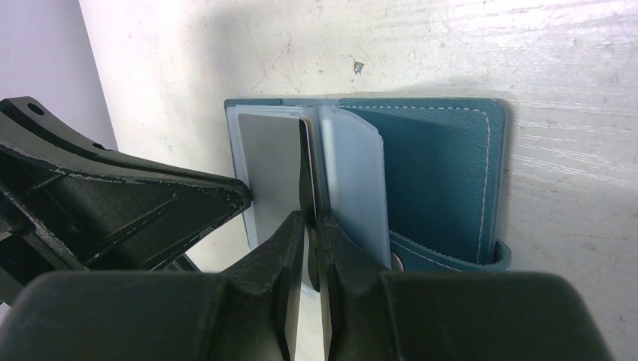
### The grey card @ (271,162) sits on which side of the fingers, left or right?
left

### At what distance from the camera does the grey card @ (271,162) appear?
16.3 centimetres

